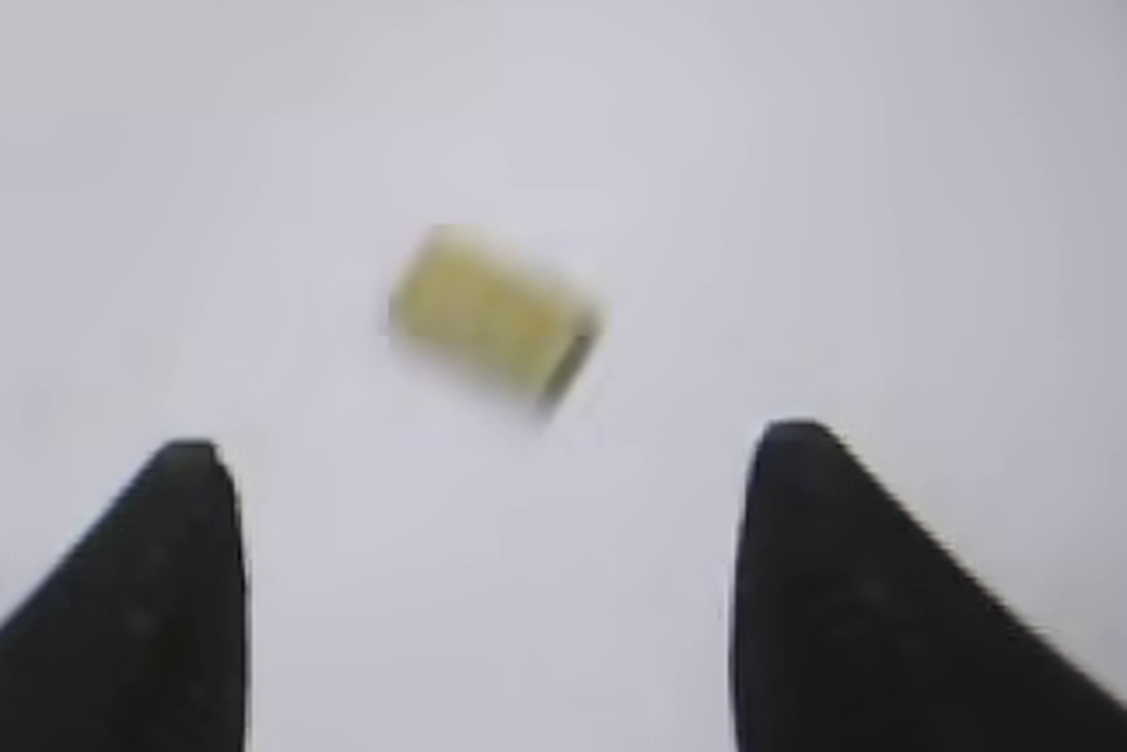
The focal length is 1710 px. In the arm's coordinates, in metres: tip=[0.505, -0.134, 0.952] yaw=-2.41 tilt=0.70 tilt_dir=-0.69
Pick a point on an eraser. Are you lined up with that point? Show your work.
Eraser: at (495, 320)
Where the gripper would land if lowered straight down: (604, 631)
Gap right in the image ≈ -0.018 m
Gap up in the image ≈ 0.055 m
Image right, in the arm's axes = (cos(yaw), sin(yaw)) = (cos(-2.41), sin(-2.41)) = (-0.744, -0.668)
Image up, in the arm's axes = (-sin(yaw), cos(yaw)) = (0.668, -0.744)
Move = gap right × image right + gap up × image up = -0.018 × (-0.744, -0.668) + 0.055 × (0.668, -0.744) = (0.050, -0.029) m
Goal = tip + move = (0.505, -0.134) + (0.050, -0.029) = (0.555, -0.163) m
Length of the move = √(0.050² + (-0.029)²) = 0.058 m
Lined up (within 0.02 m)? 0.058 ≥ 0.02, so no
